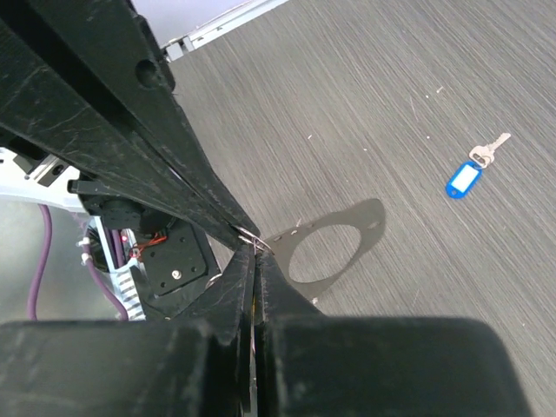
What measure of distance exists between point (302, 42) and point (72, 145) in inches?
18.62

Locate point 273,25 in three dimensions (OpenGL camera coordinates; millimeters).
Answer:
(-7, 263, -541)

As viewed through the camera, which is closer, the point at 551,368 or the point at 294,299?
the point at 294,299

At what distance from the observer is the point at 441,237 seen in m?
0.41

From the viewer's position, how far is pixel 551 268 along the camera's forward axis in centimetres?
37.9

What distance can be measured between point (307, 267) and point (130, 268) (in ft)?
0.68

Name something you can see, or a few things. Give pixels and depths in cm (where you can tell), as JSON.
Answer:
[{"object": "blue-headed key", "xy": [463, 178], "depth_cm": 41.9}, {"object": "keyring", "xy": [333, 245]}]

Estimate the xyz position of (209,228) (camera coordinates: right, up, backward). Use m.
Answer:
(-0.027, -0.008, -0.147)

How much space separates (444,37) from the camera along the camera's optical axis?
48.8 centimetres

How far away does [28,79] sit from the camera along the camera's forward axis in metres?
0.09

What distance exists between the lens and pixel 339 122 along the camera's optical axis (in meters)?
0.47

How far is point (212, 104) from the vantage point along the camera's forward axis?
0.51 m

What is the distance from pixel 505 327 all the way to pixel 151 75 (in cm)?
39.3

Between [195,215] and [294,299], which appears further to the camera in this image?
[195,215]

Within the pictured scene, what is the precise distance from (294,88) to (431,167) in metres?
0.20

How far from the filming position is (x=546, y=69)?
0.45m

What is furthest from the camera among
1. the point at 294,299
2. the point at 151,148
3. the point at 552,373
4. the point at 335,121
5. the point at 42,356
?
the point at 335,121

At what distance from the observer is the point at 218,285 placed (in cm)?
10.3
